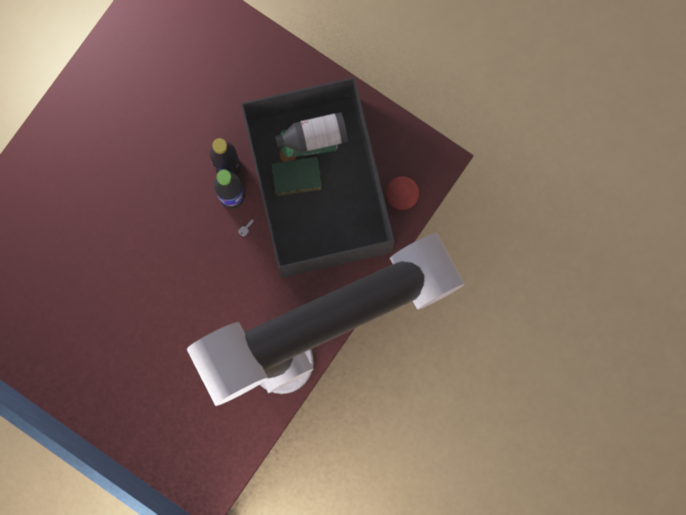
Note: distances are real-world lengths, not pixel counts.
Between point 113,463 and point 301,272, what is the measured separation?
1.965ft

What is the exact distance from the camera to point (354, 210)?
10.744ft

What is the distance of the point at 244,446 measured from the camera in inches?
126.09

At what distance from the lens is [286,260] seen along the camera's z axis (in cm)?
325.9

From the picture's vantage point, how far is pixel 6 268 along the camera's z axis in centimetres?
325.9

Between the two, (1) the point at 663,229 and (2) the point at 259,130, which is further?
(1) the point at 663,229

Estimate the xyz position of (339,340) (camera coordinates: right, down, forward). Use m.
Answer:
(-0.009, 0.190, 3.236)

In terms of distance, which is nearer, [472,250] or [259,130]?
[259,130]

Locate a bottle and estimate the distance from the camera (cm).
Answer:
(224, 157), 311.5 cm

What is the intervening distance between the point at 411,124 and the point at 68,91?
31.83 inches

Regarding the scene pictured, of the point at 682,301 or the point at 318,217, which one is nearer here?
the point at 318,217

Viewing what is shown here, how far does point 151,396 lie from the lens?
3218mm

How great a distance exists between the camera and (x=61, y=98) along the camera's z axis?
3315 mm

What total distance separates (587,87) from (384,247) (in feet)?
3.59

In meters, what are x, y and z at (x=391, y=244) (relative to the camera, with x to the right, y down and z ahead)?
(0.108, -0.029, 3.127)

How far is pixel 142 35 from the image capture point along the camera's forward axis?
3.34 m

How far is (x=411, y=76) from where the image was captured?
3.95 m

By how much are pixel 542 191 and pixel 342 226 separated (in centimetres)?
85.0
